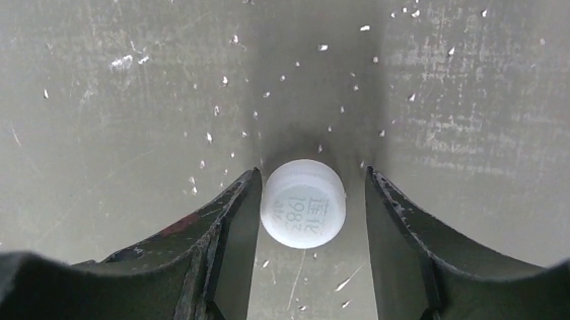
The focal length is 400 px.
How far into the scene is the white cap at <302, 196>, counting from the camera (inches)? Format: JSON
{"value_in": 5.3}
